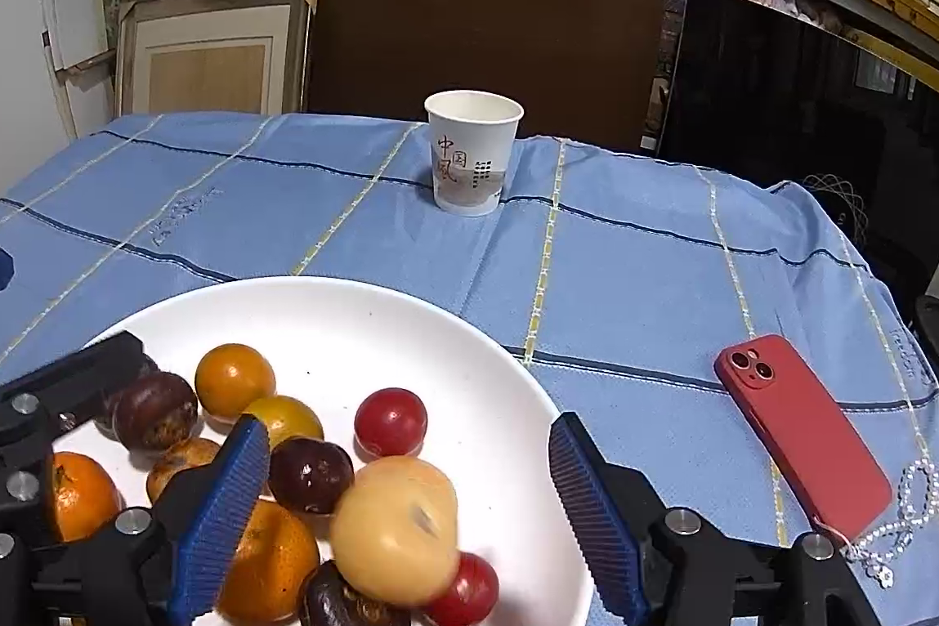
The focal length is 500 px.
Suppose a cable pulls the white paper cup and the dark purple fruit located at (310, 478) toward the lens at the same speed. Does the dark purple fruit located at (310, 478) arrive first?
yes
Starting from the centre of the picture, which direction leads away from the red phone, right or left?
left
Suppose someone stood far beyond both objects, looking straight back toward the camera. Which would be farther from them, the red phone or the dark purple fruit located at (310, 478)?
the dark purple fruit
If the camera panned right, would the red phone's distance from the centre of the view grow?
no
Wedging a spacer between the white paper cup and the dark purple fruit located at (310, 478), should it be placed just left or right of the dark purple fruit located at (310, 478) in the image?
right
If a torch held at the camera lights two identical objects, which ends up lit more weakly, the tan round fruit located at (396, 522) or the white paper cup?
the white paper cup
